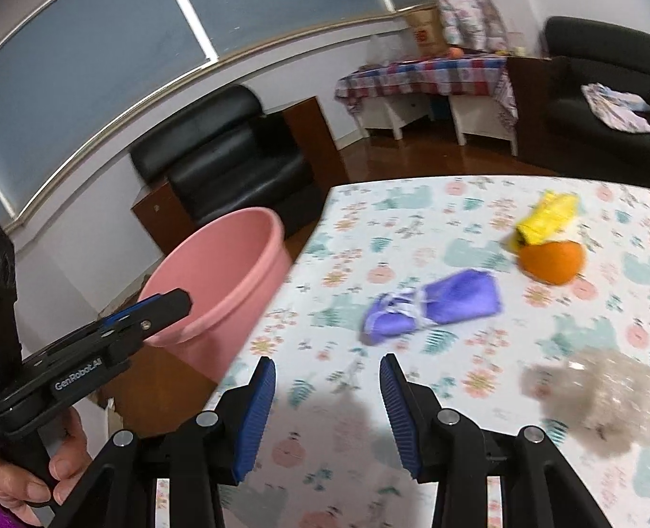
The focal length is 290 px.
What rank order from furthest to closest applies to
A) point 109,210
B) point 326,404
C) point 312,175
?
point 109,210 > point 312,175 > point 326,404

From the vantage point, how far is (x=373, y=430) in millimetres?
160

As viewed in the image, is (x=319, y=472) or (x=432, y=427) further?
(x=319, y=472)

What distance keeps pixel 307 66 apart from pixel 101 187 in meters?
1.549

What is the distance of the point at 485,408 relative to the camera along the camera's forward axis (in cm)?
14.2

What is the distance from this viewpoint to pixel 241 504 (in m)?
0.141

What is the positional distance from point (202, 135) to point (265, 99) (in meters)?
0.545

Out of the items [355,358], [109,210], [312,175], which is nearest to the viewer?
[355,358]

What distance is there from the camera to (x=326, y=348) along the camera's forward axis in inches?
8.83

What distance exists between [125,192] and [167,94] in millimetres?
632

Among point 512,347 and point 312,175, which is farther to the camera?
point 312,175

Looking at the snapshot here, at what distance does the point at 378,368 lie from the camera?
7.66 inches

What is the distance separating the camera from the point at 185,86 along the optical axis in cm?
136.9

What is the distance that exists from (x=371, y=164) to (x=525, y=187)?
5.010ft

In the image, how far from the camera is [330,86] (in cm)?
187.8

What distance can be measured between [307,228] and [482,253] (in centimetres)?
115.5

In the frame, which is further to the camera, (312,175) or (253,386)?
(312,175)

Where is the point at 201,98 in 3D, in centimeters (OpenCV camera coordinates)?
(-73.7, -100.9, 145.0)

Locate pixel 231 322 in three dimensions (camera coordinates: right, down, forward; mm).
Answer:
(-89, 55, 266)

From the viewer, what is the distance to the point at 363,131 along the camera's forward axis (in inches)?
84.45

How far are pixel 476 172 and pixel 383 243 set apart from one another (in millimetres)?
1246

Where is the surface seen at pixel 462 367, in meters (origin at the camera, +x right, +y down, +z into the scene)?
(0.090, 0.066, 0.169)

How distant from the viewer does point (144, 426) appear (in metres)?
0.816
